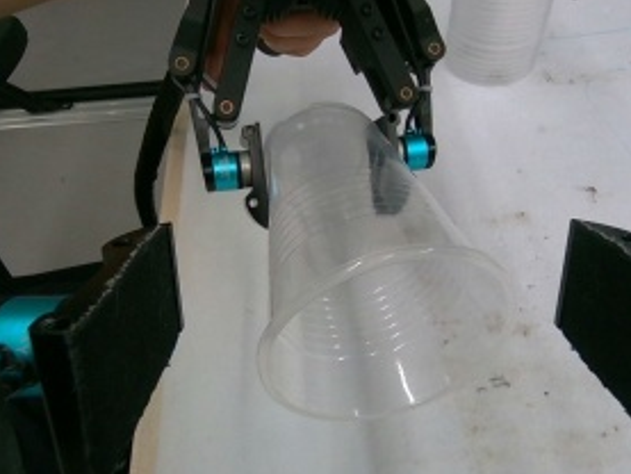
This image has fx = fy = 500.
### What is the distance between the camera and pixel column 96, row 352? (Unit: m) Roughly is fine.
0.07

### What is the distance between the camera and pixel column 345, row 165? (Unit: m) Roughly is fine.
0.15

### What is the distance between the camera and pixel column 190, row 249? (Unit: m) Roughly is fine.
0.30

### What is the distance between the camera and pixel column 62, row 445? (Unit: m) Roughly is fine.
0.07

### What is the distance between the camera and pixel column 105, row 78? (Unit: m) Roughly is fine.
1.57

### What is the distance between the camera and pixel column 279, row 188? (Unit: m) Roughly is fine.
0.16

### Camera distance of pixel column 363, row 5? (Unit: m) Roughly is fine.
0.20

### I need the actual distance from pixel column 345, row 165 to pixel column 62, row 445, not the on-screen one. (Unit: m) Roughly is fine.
0.10

